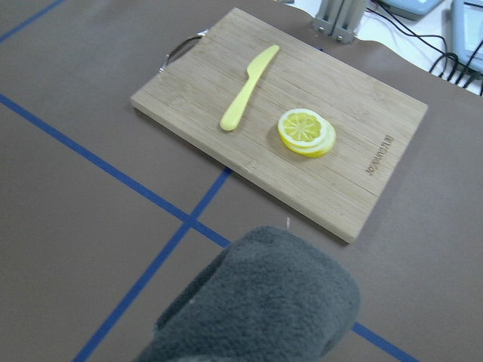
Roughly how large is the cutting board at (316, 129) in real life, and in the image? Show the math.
True size ≈ 31.9 cm
Opposite edges: (190, 50), (389, 175)
Apparent size = √((389 − 190)² + (175 − 50)²) = 235 px
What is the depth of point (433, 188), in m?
0.435
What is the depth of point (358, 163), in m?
0.428
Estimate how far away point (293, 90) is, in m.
0.476
